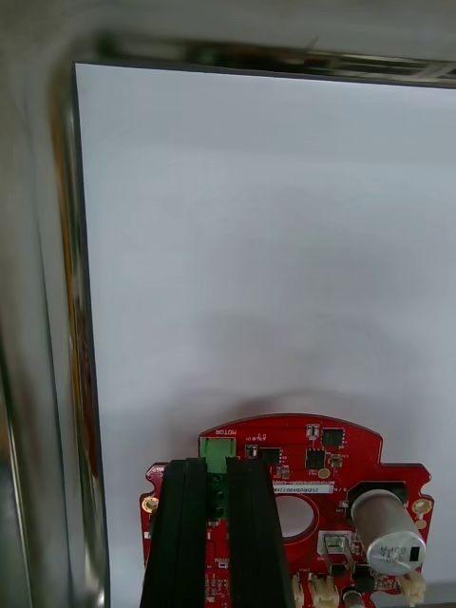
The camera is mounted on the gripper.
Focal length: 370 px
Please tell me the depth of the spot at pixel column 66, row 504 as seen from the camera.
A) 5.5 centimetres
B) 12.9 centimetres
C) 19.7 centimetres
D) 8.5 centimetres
B
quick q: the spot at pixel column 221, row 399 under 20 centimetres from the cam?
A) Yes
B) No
A
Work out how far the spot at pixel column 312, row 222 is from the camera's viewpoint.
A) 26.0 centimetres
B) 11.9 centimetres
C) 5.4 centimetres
B
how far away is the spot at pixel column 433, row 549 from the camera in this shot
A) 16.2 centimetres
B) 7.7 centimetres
A
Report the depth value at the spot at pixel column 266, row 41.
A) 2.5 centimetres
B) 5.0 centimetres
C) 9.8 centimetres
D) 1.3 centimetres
C
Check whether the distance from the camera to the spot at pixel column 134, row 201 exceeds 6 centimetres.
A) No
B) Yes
B
